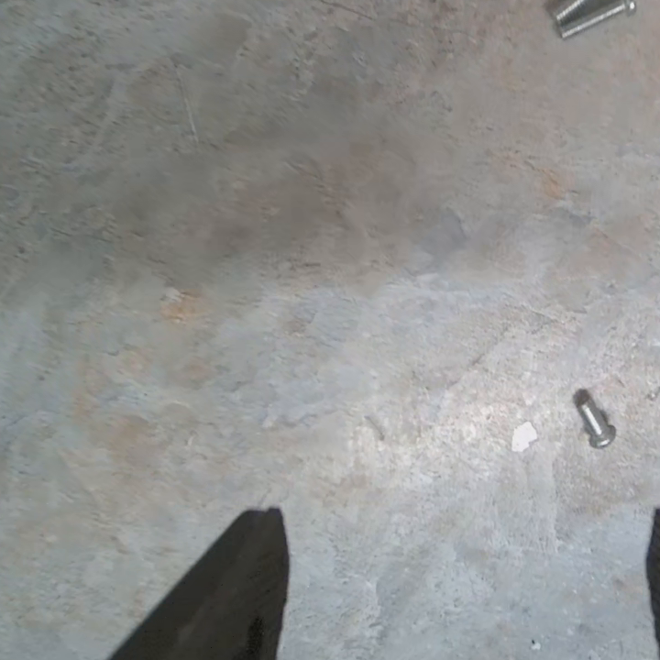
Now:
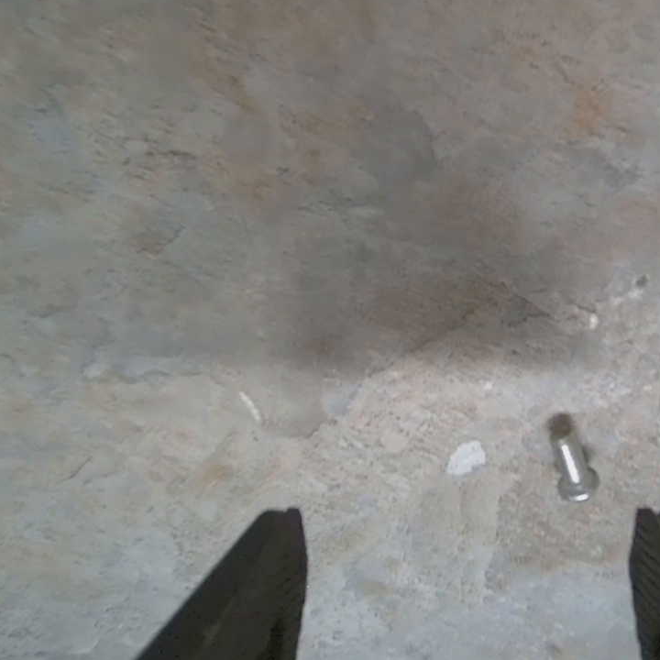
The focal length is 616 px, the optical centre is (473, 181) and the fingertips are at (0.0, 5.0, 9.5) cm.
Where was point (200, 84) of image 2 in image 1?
[318, 219]
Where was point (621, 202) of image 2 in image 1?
[585, 236]
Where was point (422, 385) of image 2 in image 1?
[483, 388]
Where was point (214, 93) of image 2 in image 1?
[327, 222]
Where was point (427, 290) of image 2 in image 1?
[475, 320]
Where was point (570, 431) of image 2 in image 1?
[589, 400]
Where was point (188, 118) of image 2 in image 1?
[313, 242]
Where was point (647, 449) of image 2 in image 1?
[645, 404]
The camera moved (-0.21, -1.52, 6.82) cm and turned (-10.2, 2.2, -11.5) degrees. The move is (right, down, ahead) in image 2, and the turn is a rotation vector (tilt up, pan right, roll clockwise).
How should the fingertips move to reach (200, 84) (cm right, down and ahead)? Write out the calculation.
In image 1: (318, 219)
Lens distortion: small
With the camera's turn undone = (318, 219) rotated by (10.2, -2.2, 11.5) degrees = (298, 75)
Parallax in x = 298 - 200 = 98 px
Pixels from centre = 298 - 473 = -175 px
Depth = (focal length * move right - pixels from centre * move ahead) / parallax = (616 * (-0.21) - (-175) * 6.82) / 98 = (-129.36 - (-1193.5)) / 98 = 1064.14 / 98 = 10.9 cm
Right of the camera = (x - centre x) * depth / focal length = (200 - 473) * 10.9 / 616 = -4.8 cm
Down from the camera = (y - centre y) * depth / focal length = (84 - 181) * 10.9 / 616 = -1.7 cm
Offset = (right, down, depth) - fingertips = (-4.8, -1.7, 10.9) - (0.0, 5.0, 9.5) = (-4.8, -6.7, 1.4) cm
Would the fingertips close on that exact spot? no
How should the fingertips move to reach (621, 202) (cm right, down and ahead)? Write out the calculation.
In image 1: (585, 236)
Lens distortion: small
With the camera's turn undone = (585, 236) rotated by (10.2, -2.2, 11.5) degrees = (558, 145)
Parallax in x = 558 - 621 = -63 px
Pixels from centre = 558 - 473 = 85 px
Depth = (focal length * move right - pixels from centre * move ahead) / parallax = (616 * (-0.21) - 85 * 6.82) / (-63) = (-129.36 - 579.7) / (-63) = -709.06 / (-63) = 11.3 cm
Right of the camera = (x - centre x) * depth / focal length = (621 - 473) * 11.3 / 616 = 2.7 cm
Down from the camera = (y - centre y) * depth / focal length = (202 - 181) * 11.3 / 616 = 0.4 cm
Offset = (right, down, depth) - fingertips = (2.7, 0.4, 11.3) - (0.0, 5.0, 9.5) = (2.7, -4.6, 1.8) cm
Would the fingertips close on that exact spot? no
